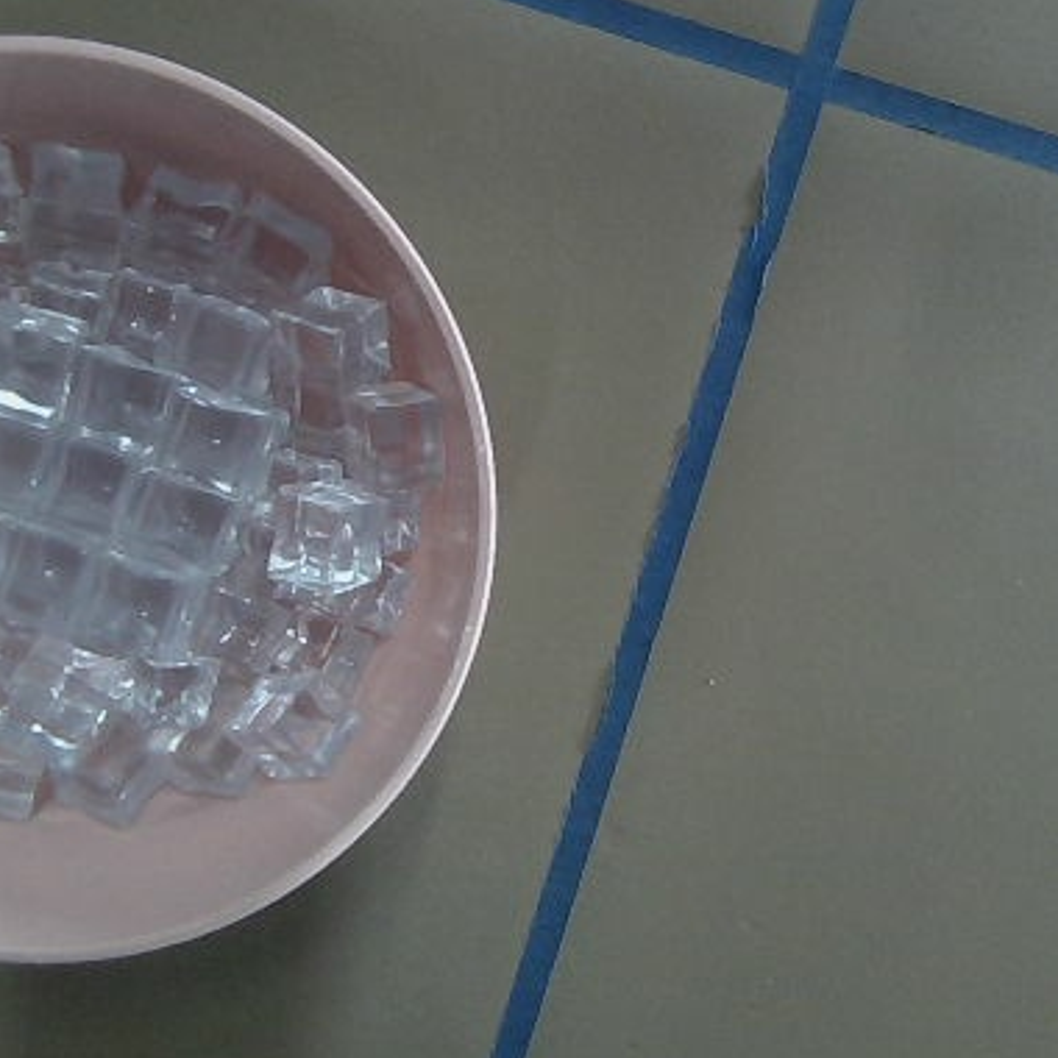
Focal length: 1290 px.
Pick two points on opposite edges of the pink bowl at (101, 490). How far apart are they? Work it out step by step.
True span ~ 20.0 cm
Endpoints: (101, 45), (101, 956)
Span in pixels = 956 - 45 = 911 px
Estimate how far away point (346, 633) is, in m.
0.34
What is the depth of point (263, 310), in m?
0.33
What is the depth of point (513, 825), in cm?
38.3
